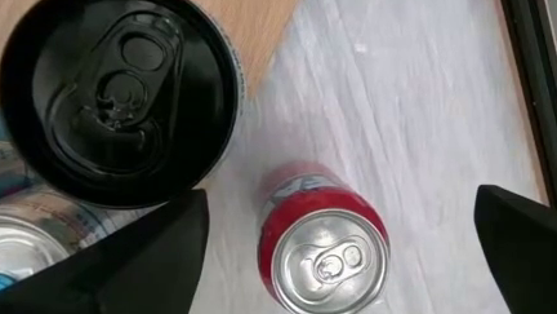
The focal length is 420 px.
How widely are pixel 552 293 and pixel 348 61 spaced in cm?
24.3

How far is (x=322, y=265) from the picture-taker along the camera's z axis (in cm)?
19.1

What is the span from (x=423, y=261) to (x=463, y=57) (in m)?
0.16

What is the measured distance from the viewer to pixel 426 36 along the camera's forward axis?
30.4cm

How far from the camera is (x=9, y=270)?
13.1 centimetres

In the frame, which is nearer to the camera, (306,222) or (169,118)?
(169,118)

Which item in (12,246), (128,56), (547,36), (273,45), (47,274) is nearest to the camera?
(47,274)

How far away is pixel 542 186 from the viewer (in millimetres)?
323

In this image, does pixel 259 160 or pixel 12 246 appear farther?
pixel 259 160

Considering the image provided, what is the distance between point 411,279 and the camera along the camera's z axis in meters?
0.33

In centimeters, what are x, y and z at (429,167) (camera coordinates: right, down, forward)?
(11.7, 0.8, 31.6)

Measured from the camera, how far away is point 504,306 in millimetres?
335

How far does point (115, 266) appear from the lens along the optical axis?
6.6 centimetres

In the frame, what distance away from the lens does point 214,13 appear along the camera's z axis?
247mm

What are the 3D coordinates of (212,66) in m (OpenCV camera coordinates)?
(-0.016, -0.023, 0.105)

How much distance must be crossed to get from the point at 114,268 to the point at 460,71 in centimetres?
30.5

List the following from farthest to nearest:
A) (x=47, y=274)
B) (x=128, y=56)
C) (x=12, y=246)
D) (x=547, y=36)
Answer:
(x=547, y=36)
(x=12, y=246)
(x=128, y=56)
(x=47, y=274)

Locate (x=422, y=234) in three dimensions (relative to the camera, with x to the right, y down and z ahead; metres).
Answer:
(0.113, 0.060, 0.323)

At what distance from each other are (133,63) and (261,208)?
21.9 cm

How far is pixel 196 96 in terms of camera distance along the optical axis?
0.10 metres

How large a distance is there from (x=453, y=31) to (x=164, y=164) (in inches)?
10.71

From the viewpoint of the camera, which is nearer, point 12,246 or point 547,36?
point 12,246
